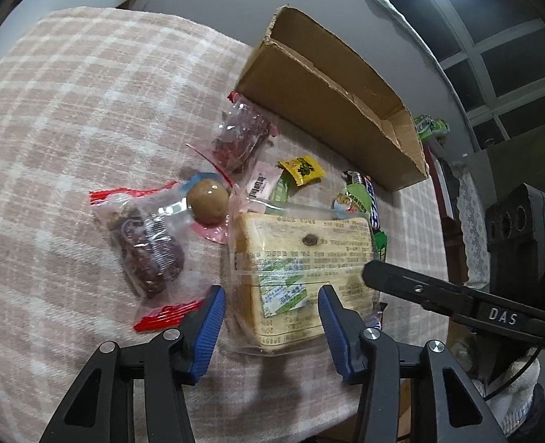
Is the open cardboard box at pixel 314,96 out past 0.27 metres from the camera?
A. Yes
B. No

B. No

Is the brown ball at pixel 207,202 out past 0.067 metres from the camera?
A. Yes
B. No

A. Yes

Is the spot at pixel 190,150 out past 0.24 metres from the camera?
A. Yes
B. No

B. No

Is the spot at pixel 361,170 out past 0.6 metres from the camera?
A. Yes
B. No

B. No

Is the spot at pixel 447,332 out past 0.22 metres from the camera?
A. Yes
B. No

A. Yes

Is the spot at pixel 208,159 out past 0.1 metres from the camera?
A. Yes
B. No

A. Yes

